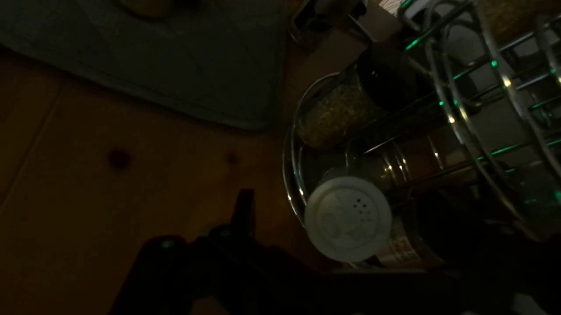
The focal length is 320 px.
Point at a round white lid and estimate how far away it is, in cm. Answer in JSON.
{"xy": [348, 219], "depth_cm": 17.4}
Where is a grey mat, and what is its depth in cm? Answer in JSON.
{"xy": [210, 74], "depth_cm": 25.2}
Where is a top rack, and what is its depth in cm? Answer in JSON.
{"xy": [462, 127], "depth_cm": 14.2}
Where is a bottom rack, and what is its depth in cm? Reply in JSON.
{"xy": [288, 183], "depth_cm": 23.8}
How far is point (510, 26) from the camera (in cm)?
18.1
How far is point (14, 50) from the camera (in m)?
0.188
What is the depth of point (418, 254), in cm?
18.1
